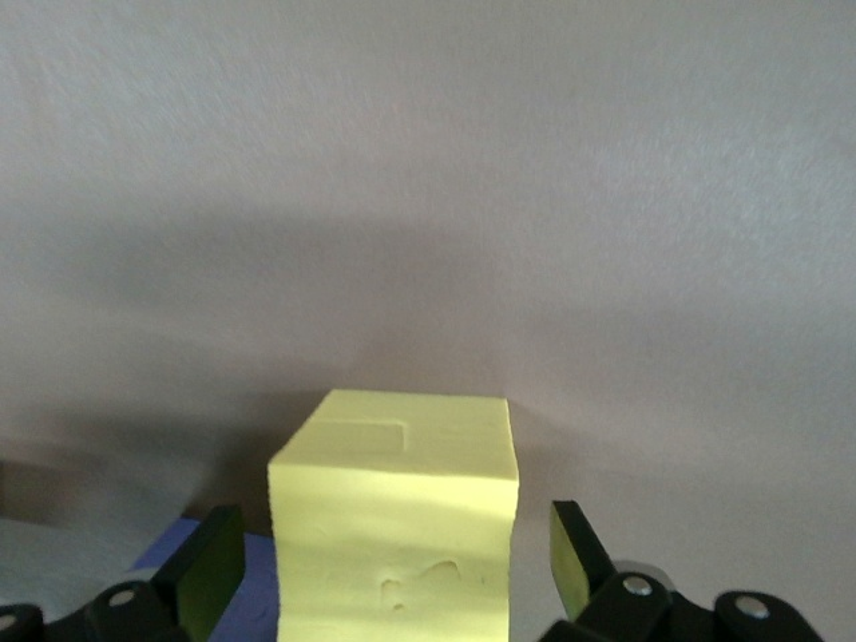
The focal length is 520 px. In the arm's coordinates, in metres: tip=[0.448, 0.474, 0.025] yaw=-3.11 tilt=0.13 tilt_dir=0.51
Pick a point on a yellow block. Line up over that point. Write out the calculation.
Yellow block: at (395, 535)
Going straight down, the gripper lands at: (397, 511)
Error right in the image ≈ 0.007 m
Error up in the image ≈ 0.016 m (measured in the arm's xy plane; from this camera angle, the point appears below the landing spot)
Image right, in the arm's axes = (cos(yaw), sin(yaw)) = (cos(-3.11), sin(-3.11)) = (-1.000, -0.032)
Image up, in the arm's axes = (-sin(yaw), cos(yaw)) = (0.032, -1.000)
Move = error right · image right + error up · image up = 0.007 · (-1.000, -0.032) + 0.016 · (0.032, -1.000) = (-0.006, -0.016) m
Target = tip + move = (0.448, 0.474) + (-0.006, -0.016) = (0.442, 0.458) m
Distance to move = √((-0.006)² + (-0.016)²) = 0.017 m
Already lined up (within 0.02 m)? 0.017 < 0.02, so yes
